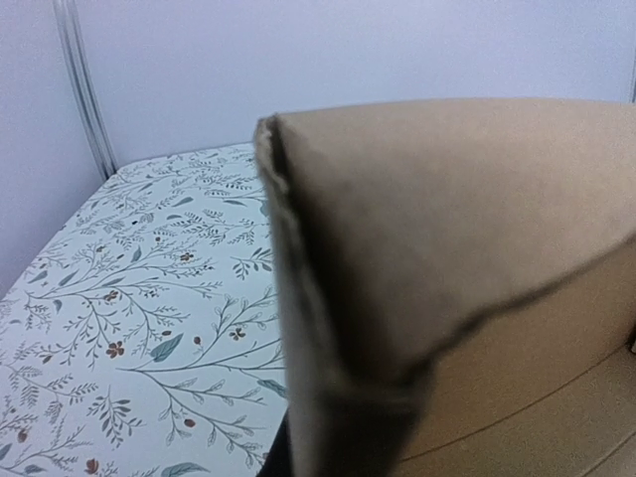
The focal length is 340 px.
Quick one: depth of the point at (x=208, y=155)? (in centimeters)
59.0
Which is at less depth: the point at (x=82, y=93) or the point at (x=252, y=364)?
point at (x=252, y=364)
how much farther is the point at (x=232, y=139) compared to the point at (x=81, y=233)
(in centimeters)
20.3
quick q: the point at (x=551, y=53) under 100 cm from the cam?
yep
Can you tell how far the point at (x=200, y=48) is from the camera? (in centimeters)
51.3
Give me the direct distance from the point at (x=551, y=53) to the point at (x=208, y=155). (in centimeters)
69.8
